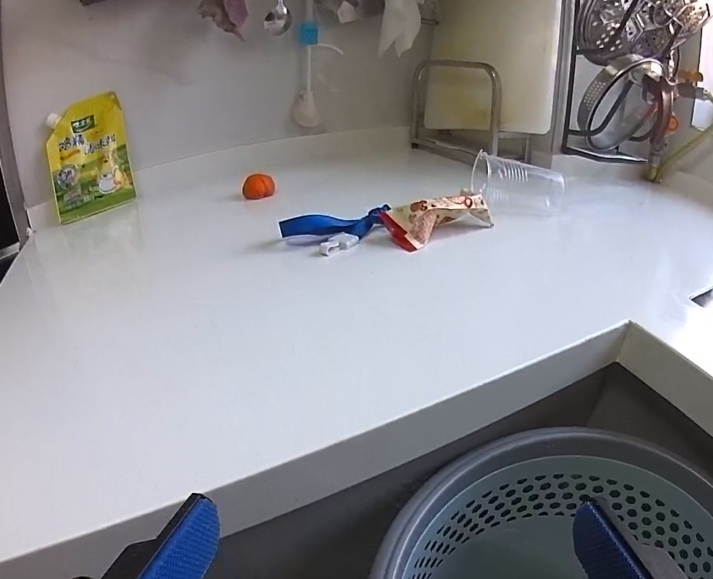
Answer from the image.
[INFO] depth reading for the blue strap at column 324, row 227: 381 mm
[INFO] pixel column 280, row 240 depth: 401 mm
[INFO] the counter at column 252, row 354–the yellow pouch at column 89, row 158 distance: 515 mm
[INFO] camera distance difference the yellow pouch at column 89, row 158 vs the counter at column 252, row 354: 306 mm
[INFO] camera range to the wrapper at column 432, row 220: 378 mm
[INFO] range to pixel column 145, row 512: 154 mm
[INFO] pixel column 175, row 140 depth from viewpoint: 627 mm
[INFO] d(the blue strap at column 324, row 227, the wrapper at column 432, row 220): 92 mm
